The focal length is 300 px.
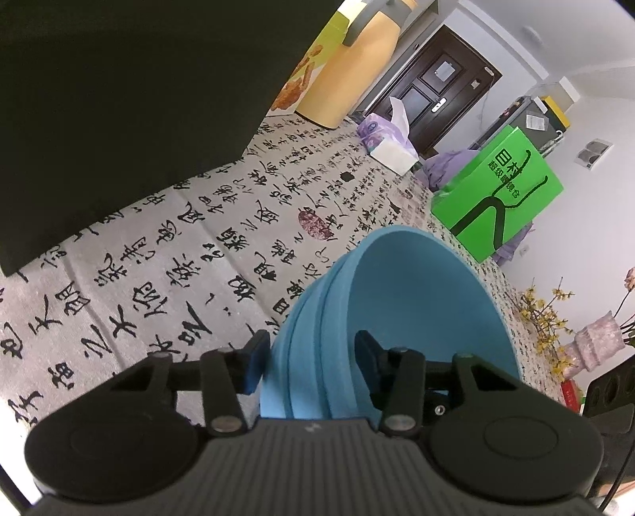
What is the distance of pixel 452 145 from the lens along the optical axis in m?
4.342

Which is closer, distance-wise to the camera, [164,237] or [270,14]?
[270,14]

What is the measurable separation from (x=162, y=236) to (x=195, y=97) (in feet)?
0.340

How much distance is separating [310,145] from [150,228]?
0.323 meters

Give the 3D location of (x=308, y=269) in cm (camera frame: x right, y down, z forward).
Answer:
(-0.6, 0.5, 27.3)

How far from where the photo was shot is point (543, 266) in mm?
1536

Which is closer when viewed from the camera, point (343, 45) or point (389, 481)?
point (389, 481)

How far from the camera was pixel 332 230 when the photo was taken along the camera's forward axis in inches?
13.22

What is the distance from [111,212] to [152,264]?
0.054m

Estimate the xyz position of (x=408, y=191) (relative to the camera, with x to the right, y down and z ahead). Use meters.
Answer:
(0.206, -0.157, 0.612)

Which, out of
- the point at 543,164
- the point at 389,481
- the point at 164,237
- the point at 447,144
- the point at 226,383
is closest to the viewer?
the point at 389,481

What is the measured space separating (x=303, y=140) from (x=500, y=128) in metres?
3.112

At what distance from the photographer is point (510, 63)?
10.411ft

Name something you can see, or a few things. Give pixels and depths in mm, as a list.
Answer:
- tissue box (391, 153): 591 mm
- calligraphy-print tablecloth (159, 278): 181 mm
- green bag (500, 191): 538 mm

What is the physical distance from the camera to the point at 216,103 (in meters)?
0.195

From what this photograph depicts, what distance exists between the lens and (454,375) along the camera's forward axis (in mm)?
82

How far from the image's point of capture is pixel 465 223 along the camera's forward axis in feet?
1.984

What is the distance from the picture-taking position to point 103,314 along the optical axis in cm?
14.3
